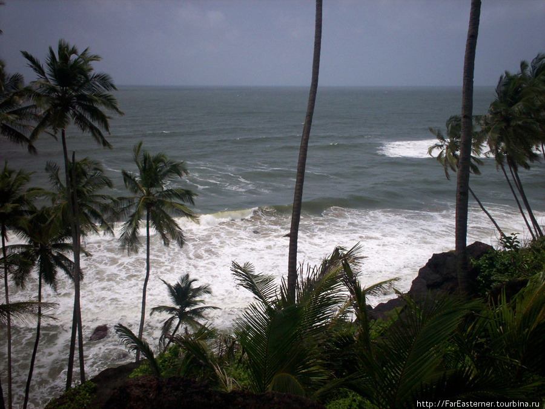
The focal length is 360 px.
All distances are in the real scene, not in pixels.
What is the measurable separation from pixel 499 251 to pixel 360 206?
18.9 meters

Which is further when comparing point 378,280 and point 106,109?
point 378,280

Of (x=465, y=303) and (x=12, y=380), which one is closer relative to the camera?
(x=465, y=303)

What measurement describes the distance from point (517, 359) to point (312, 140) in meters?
56.6

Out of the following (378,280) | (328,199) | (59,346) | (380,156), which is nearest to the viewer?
(59,346)

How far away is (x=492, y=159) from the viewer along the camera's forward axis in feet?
154

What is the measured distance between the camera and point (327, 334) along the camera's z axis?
5145mm

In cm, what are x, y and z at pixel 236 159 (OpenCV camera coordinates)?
(-458, -570, 4531)

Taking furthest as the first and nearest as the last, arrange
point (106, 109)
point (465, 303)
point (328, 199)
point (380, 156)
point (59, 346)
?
1. point (380, 156)
2. point (328, 199)
3. point (59, 346)
4. point (106, 109)
5. point (465, 303)

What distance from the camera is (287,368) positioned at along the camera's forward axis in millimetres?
4102

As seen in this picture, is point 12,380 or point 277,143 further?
point 277,143

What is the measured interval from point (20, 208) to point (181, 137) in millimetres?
46213

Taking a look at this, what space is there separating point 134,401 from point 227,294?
46.3ft

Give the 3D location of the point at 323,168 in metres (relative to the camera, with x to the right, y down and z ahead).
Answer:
(6.08, -4.32, 42.38)

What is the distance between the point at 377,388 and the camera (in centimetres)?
343

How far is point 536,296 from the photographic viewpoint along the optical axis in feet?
13.4

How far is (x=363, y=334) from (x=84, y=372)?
11.8 m

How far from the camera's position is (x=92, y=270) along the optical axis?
19.3 metres

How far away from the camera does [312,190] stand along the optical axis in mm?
33844

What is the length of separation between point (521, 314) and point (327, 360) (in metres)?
2.44

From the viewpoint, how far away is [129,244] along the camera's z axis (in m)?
13.8

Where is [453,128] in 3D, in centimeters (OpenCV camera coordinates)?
(874, -369, 1723)

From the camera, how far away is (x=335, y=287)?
16.1 ft
